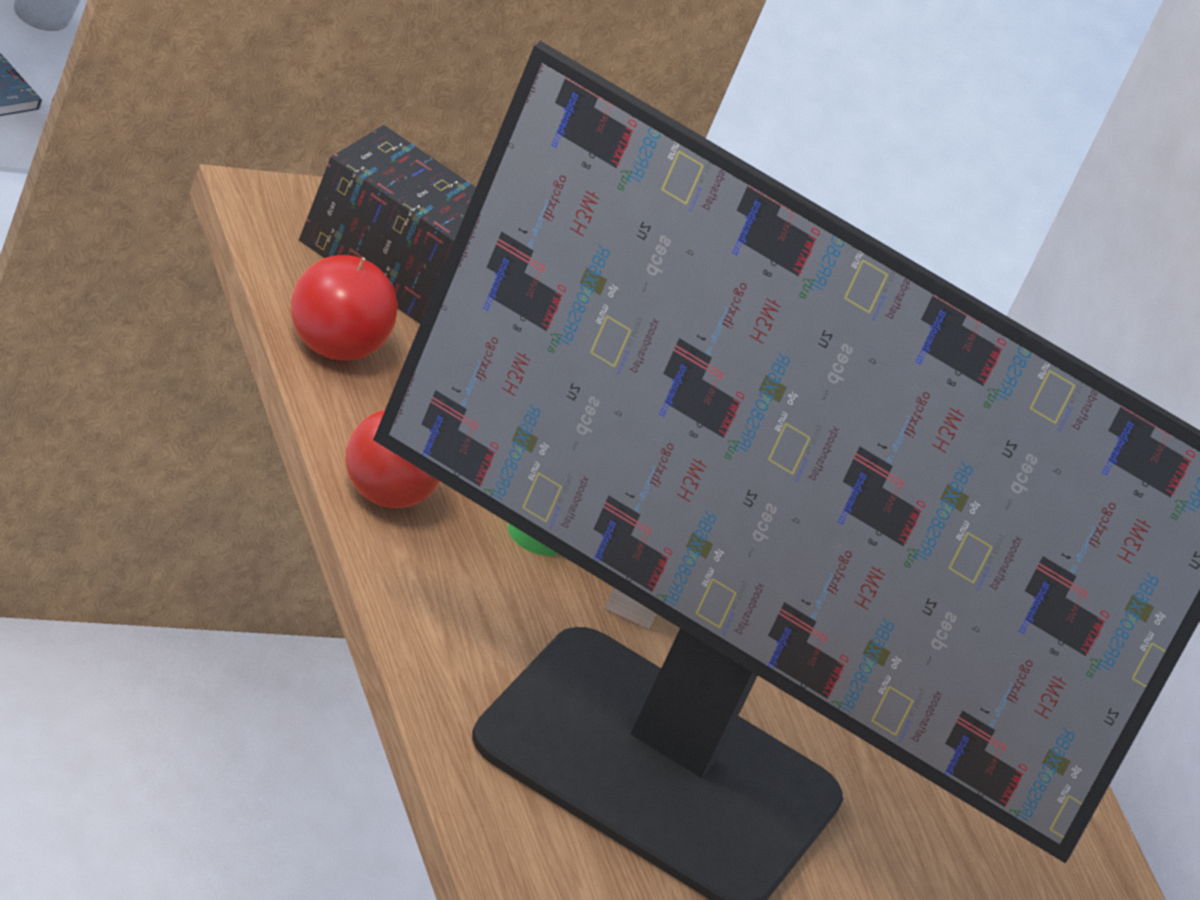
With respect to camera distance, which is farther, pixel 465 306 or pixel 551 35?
pixel 551 35

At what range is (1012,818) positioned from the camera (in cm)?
317.4

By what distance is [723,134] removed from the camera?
5214 mm

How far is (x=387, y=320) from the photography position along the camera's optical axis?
3.483 meters

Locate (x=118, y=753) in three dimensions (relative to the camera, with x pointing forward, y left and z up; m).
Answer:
(4.165, 0.398, -0.251)

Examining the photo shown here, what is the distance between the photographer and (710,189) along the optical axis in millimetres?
3067

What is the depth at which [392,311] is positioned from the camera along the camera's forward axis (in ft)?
11.445

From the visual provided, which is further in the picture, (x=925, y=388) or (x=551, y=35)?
(x=551, y=35)

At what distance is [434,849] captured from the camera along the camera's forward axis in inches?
124.75

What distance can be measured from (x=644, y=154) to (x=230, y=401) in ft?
3.723

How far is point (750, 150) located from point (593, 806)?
81.30 inches

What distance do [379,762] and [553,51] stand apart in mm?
1304

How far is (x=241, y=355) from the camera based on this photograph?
412.3 centimetres

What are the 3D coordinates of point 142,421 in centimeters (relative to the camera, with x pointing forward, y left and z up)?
(414.1, 37.6, 2.3)

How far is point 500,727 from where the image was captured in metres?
3.250

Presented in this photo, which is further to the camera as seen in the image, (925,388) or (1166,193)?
(1166,193)

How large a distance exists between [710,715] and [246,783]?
1.011 m
